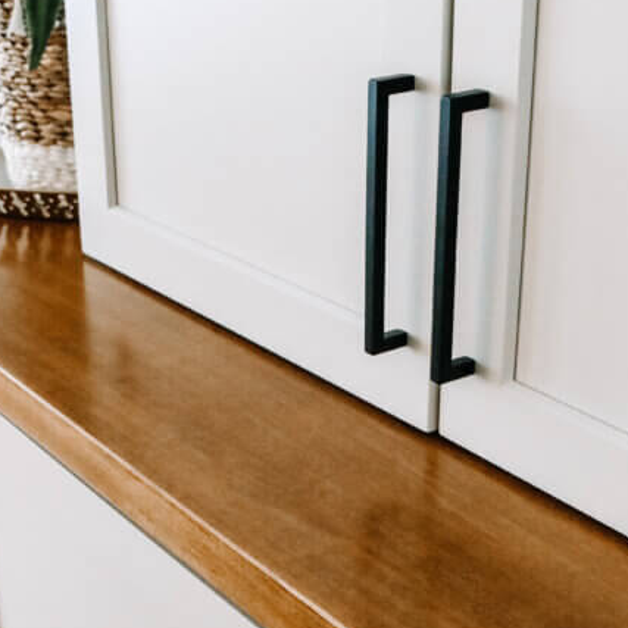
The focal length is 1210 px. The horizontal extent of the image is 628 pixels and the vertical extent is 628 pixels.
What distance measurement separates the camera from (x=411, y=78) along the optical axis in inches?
26.8

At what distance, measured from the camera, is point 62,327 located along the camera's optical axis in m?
0.92

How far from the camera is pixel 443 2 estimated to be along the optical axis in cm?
66

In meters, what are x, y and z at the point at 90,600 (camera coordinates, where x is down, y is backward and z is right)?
(0.20, -0.83, -0.15)

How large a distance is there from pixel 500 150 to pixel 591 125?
2.3 inches

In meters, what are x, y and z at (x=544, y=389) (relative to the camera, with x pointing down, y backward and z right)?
(0.04, -0.67, 0.13)

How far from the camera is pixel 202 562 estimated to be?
66cm

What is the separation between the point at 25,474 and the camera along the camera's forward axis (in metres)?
0.86

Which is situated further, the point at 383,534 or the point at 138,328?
the point at 138,328

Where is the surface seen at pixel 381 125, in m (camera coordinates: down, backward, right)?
(-0.10, -0.67, 0.04)

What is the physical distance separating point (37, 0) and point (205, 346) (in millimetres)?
428

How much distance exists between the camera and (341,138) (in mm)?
749

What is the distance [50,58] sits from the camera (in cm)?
117

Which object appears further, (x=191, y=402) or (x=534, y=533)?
(x=191, y=402)

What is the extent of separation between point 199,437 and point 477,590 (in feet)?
0.73

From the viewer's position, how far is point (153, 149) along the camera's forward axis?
0.93 m

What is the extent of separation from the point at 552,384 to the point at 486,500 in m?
0.08

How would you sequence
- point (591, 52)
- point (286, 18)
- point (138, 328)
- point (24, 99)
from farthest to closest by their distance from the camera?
point (24, 99)
point (138, 328)
point (286, 18)
point (591, 52)

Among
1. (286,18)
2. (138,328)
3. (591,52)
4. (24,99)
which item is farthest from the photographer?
(24,99)

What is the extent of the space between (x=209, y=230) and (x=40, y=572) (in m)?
0.28

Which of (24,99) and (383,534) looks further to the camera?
(24,99)

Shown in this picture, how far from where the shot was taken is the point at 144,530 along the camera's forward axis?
722 millimetres

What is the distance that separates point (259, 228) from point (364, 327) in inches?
4.9
